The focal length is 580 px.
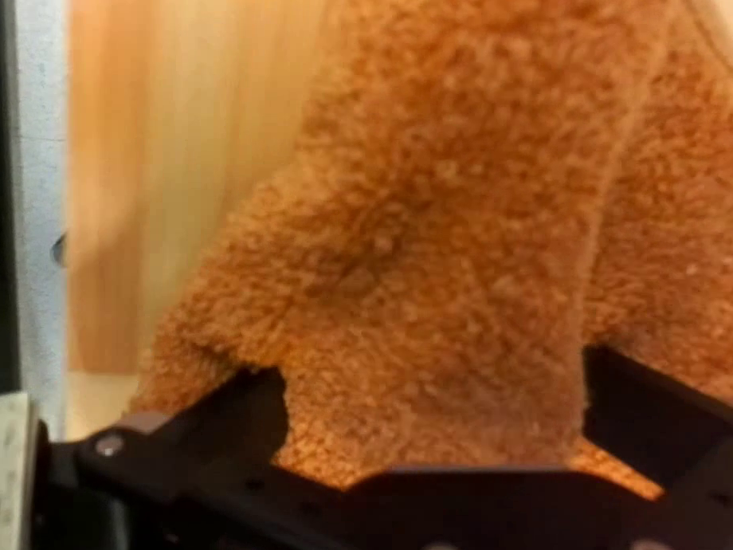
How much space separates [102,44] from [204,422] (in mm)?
72

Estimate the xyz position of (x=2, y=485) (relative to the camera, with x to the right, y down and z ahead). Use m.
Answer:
(-0.053, 0.031, 0.081)

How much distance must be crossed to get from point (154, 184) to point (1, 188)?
64.5 centimetres

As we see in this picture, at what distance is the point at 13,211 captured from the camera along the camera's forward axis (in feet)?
2.172

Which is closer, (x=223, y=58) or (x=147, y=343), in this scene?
(x=223, y=58)

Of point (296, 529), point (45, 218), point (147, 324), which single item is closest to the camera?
point (296, 529)

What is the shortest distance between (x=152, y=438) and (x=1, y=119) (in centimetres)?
66.1

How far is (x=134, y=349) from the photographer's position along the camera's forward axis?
0.135m

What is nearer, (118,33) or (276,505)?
(276,505)

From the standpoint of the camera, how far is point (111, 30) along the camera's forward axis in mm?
104

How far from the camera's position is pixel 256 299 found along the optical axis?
0.116 meters

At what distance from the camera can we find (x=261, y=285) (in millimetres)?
115

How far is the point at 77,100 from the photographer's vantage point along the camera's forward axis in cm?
10.8

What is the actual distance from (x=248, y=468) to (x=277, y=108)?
69 mm

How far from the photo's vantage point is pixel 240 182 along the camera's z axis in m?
0.121

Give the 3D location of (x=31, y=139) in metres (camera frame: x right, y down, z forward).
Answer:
(-0.391, -0.159, 0.651)

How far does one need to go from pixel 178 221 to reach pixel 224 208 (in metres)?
0.010

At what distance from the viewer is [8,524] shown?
0.247ft

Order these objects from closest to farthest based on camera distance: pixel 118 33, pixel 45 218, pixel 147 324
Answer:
pixel 118 33 < pixel 147 324 < pixel 45 218

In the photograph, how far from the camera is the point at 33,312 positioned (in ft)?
2.438

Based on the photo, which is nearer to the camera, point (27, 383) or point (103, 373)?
point (103, 373)

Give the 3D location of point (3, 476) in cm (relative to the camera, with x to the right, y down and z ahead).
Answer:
(-5.4, 3.0, 8.3)
